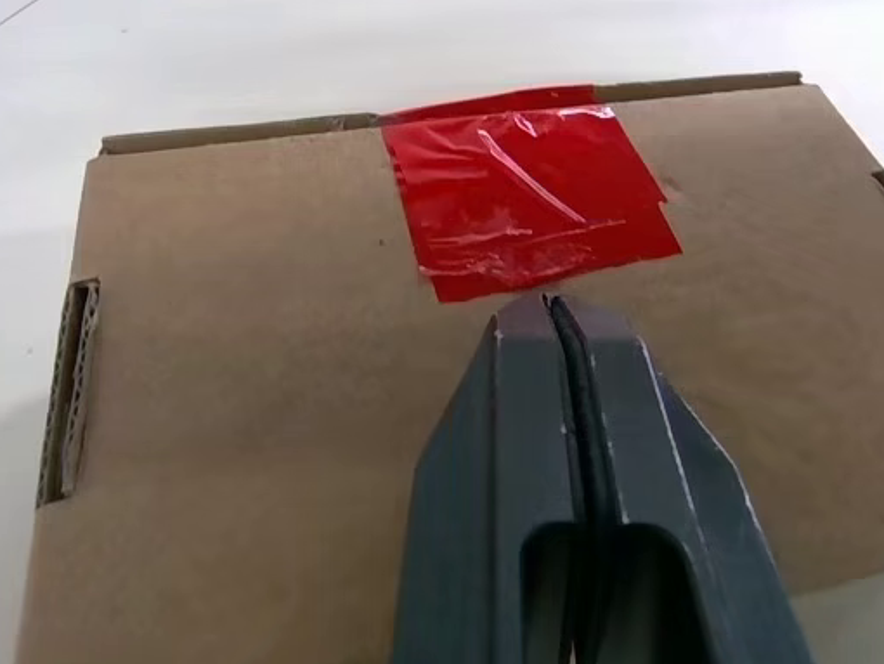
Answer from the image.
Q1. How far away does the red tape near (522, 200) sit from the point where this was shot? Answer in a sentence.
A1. Looking through the camera, the red tape near (522, 200) is about 12.3 cm away.

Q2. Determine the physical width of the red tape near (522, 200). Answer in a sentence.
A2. The span of the red tape near (522, 200) from edge to edge is 4.6 cm.

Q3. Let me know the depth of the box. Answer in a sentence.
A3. The distance from the camera to the box is 10.0 cm.

